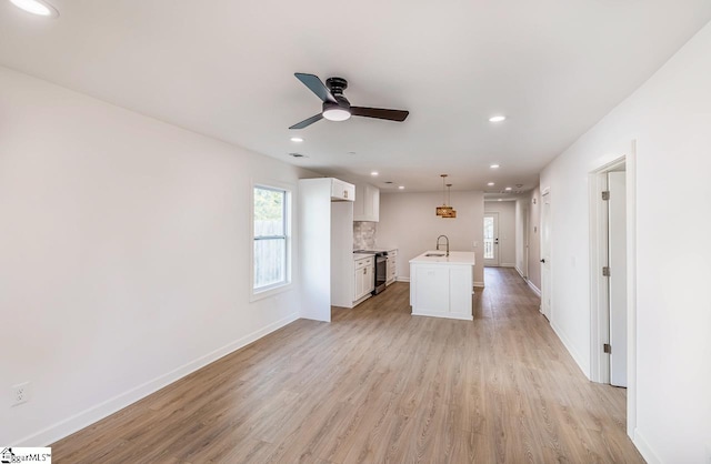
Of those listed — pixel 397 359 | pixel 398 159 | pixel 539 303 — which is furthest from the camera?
pixel 539 303

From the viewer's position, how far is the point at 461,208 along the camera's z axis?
8.35m

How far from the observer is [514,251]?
11.3 metres

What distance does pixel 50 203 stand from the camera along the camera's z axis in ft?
7.22

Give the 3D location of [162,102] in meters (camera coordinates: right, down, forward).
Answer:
(-1.52, -1.02, 2.50)

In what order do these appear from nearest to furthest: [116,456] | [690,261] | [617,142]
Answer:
1. [690,261]
2. [116,456]
3. [617,142]

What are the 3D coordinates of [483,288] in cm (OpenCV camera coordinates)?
(317, 139, 785)

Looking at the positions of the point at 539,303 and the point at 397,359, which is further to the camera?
the point at 539,303

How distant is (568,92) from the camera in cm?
228

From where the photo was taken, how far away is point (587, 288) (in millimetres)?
3188

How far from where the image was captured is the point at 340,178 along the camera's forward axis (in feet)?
20.8

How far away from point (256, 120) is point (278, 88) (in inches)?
31.1

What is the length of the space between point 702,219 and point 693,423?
1.04 metres

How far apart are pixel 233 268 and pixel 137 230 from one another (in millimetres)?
1271

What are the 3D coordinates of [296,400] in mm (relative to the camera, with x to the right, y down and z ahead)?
(-520, 1472, 2779)

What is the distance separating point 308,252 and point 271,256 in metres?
0.65

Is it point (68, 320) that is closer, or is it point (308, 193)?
point (68, 320)

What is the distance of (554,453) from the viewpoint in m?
2.10

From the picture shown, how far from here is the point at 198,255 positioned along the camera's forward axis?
11.1ft

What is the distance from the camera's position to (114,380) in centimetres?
259

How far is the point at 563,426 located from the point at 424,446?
1102mm

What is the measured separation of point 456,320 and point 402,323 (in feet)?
3.00
